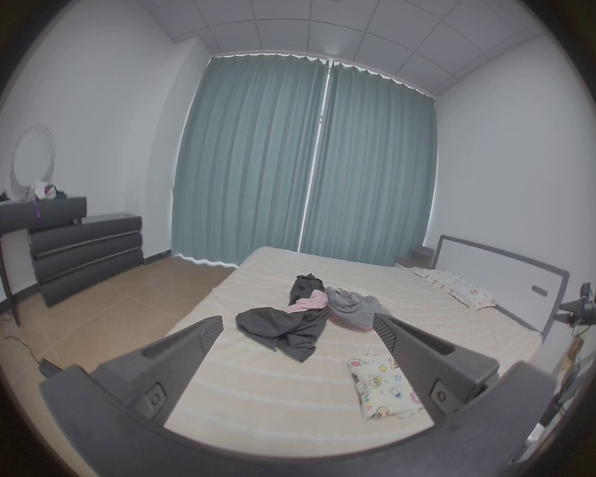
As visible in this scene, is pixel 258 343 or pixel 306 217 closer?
pixel 258 343

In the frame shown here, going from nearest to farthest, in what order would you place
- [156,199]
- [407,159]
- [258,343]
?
[258,343]
[156,199]
[407,159]

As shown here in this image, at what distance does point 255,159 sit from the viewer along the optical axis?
1638 mm

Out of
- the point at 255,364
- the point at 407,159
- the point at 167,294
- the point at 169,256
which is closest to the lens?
the point at 255,364

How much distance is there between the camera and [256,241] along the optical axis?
70.96 inches

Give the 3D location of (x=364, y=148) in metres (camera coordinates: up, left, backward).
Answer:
(1.031, -0.773, -1.607)

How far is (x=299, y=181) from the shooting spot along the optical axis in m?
1.683

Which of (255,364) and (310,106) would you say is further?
(310,106)

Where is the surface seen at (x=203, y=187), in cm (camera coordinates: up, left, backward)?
(59.9, 109.8, -168.5)

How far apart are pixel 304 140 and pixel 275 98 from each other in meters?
0.661

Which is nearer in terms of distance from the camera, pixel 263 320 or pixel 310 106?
pixel 263 320

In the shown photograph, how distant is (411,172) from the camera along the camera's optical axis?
1.649 meters

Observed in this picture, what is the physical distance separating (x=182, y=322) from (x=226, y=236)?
1482 mm

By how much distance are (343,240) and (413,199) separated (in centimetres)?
106.2

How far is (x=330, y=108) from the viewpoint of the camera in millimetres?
1520

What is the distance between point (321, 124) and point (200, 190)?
5.235ft

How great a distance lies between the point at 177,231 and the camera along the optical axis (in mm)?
1776

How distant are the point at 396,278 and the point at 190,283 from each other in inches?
73.56

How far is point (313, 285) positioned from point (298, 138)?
1.604 metres

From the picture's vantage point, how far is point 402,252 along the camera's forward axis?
6.248 feet

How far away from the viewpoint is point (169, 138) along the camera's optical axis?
53.84 inches

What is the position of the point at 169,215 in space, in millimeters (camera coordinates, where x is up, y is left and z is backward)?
(301, 1619, -1711)

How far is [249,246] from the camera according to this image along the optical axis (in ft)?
5.979
